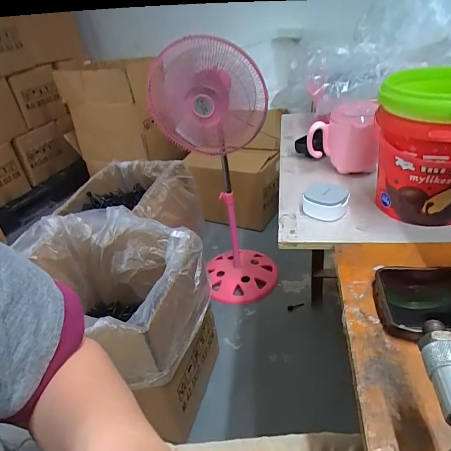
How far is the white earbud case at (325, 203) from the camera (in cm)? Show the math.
Opposite edges: (302, 201), (348, 201)
Actual size ≈ 6.1 cm
Apparent size = 348 - 302 = 46 px
Focal length ≈ 360 px
Distance from the camera = focal length · actual size / apparent size = 360 · 6.1 / 46 = 47.7 cm
